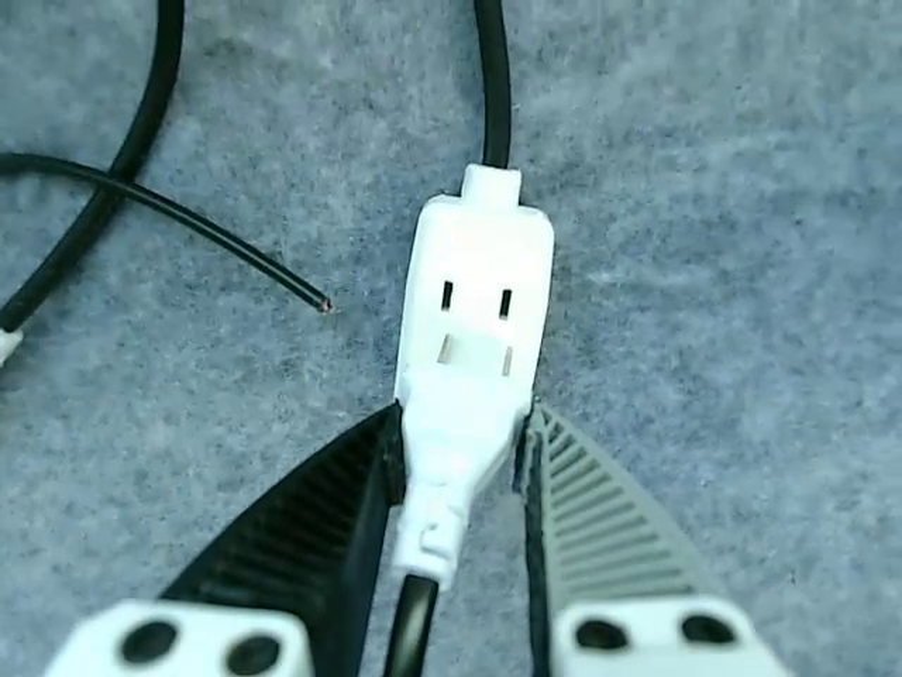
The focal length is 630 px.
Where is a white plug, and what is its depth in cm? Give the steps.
Location: (484, 247)
Endpoints: (436, 580), (495, 168)
Apparent size = sqrt((495 - 436)^2 + (580 - 168)^2) = 416 px
True size ≈ 7.8 cm
Depth = focal length * true size / apparent size = 630 * 7.8 / 416 = 11.8 cm
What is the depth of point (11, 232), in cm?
14.7
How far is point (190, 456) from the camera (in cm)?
16.6
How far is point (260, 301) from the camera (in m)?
0.152
